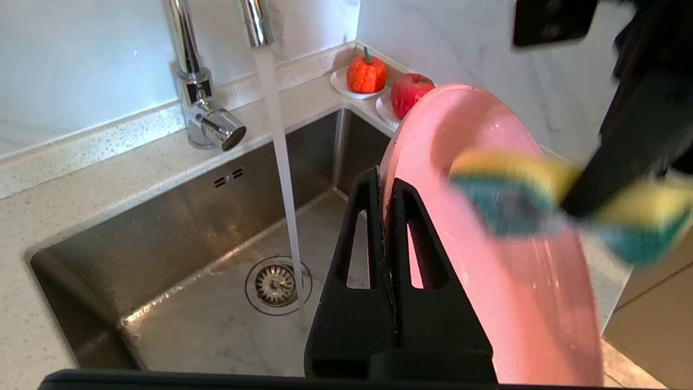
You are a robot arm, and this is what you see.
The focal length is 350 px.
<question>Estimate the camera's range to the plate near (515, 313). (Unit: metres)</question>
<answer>0.218 m</answer>
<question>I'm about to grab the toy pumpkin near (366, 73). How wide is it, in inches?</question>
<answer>3.0 in</answer>
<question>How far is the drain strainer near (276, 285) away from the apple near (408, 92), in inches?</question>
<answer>16.6 in</answer>
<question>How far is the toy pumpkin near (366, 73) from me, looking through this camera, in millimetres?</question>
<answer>645 mm</answer>
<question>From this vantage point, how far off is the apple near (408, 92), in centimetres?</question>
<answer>58.6 cm</answer>
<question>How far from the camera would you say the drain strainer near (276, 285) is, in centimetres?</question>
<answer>66.8 cm</answer>
